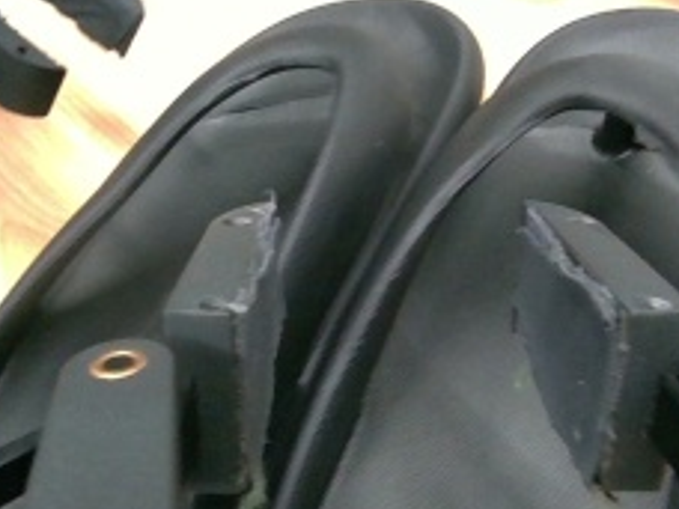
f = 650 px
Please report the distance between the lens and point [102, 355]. 7.2 centimeters
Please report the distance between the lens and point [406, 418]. 16.2 centimeters
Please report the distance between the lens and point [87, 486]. 5.5 centimeters
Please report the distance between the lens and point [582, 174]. 19.6 centimeters
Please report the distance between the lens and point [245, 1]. 30.8 centimeters
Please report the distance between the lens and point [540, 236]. 9.3 centimeters
